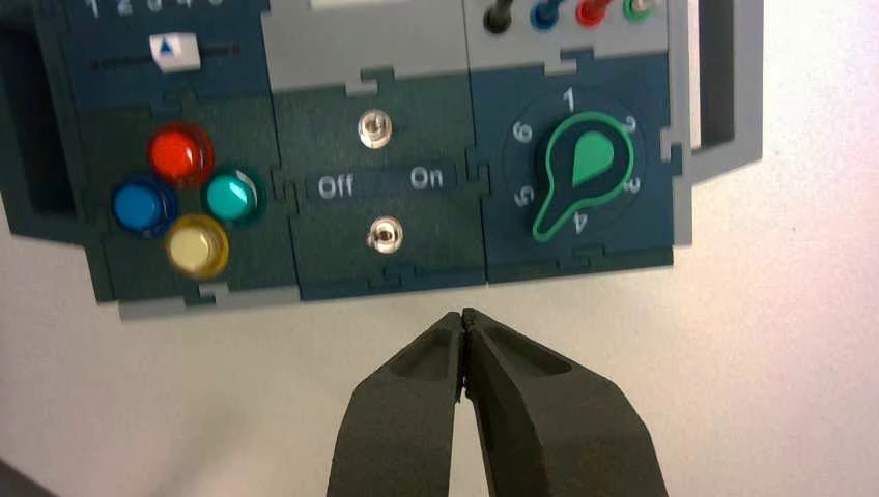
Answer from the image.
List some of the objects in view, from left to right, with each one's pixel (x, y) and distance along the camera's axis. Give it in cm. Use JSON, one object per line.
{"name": "blue push button", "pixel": [138, 206], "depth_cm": 22.1}
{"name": "red push button", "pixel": [181, 155], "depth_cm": 21.7}
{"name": "toy control panel", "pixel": [197, 153], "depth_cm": 21.9}
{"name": "yellow push button", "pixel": [197, 246], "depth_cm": 22.4}
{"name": "green push button", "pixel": [231, 198], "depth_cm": 21.9}
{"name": "green dial knob", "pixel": [589, 161], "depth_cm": 20.5}
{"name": "green push button", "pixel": [594, 152], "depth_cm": 20.5}

